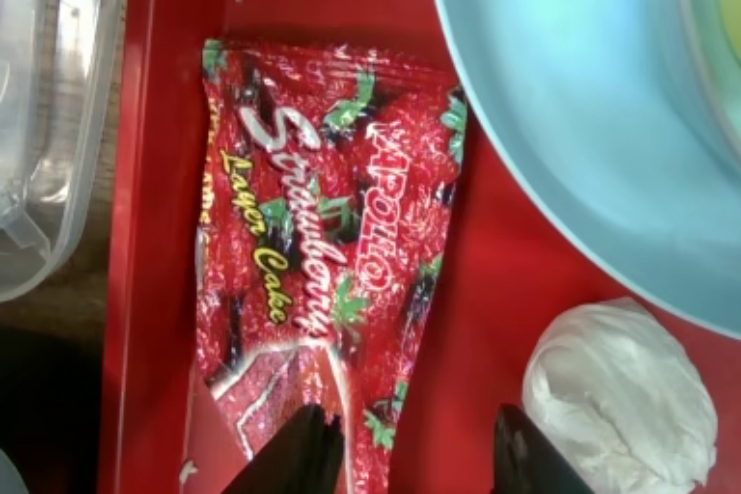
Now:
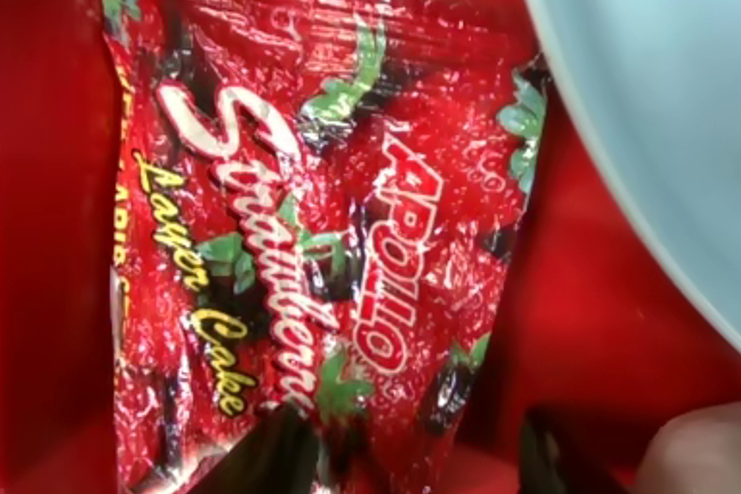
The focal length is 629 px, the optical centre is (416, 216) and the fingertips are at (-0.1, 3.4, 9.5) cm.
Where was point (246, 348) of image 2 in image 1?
[287, 277]
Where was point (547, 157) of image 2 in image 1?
[470, 149]
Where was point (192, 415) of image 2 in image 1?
[250, 324]
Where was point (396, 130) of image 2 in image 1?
[381, 130]
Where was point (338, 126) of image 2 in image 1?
[346, 129]
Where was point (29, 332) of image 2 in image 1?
[150, 267]
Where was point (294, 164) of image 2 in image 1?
[317, 156]
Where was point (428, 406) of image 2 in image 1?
[407, 304]
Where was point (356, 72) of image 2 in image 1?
[357, 96]
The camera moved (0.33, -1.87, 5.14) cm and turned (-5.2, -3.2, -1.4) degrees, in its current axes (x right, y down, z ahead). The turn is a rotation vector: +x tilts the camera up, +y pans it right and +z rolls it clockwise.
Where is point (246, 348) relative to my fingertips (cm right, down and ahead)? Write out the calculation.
Same point in image 1: (287, 277)
Lens distortion: small
Corrected for the turn = (287, 277) rotated by (5.2, 3.2, 1.4) degrees = (323, 217)
Disparity in y = 217 - 348 = -131 px
Pixels from centre = 217 - 216 = 1 px
Depth = (focal length * move down - pixels from centre * move ahead) / disparity = (629 * (-1.87) - 1 * 5.14) / (-131) = (-1176.23 - 5.14) / (-131) = -1181.37 / (-131) = 9.0 cm
Right of the camera = (x - centre x) * depth / focal length = (246 - 416) * 9.0 / 629 = -2.4 cm
Down from the camera = (y - centre y) * depth / focal length = (348 - 216) * 9.0 / 629 = 1.9 cm
From the fingertips = (right, down, depth) - fingertips = (-2.4, 1.9, 9.0) - (-0.1, 3.4, 9.5) = (-2.3, -1.5, -0.5) cm
Between the fingers? maybe
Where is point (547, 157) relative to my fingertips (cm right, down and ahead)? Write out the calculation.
Same point in image 1: (470, 149)
Lens distortion: small
Corrected for the turn = (470, 149) rotated by (5.2, 3.2, 1.4) degrees = (509, 92)
Disparity in y = 92 - 157 = -65 px
Pixels from centre = 92 - 216 = -124 px
Depth = (focal length * move down - pixels from centre * move ahead) / disparity = (629 * (-1.87) - (-124) * 5.14) / (-65) = (-1176.23 - (-637.36)) / (-65) = -538.87 / (-65) = 8.3 cm
Right of the camera = (x - centre x) * depth / focal length = (547 - 416) * 8.3 / 629 = 1.7 cm
Down from the camera = (y - centre y) * depth / focal length = (157 - 216) * 8.3 / 629 = -0.8 cm
From the fingertips = (right, down, depth) - fingertips = (1.7, -0.8, 8.3) - (-0.1, 3.4, 9.5) = (1.8, -4.2, -1.2) cm
Between the fingers? no
